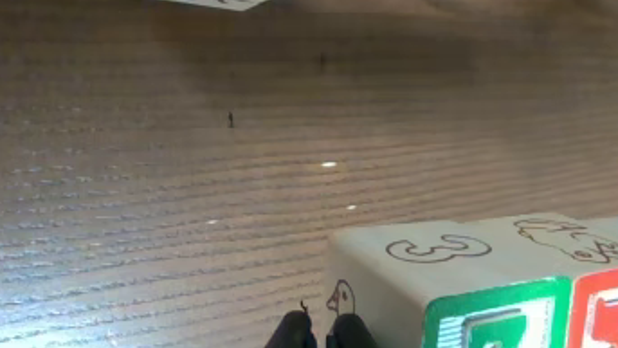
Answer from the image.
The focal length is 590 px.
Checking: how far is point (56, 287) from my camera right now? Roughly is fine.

Around 16 centimeters.

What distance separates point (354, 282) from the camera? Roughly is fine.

Around 10 centimeters.

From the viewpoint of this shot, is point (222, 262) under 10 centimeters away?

Nope.

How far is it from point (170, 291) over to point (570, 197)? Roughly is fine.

Around 19 centimeters.

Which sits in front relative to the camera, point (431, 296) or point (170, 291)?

Point (431, 296).

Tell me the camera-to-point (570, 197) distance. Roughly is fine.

Around 27 centimeters.

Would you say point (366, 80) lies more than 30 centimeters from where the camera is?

Nope.

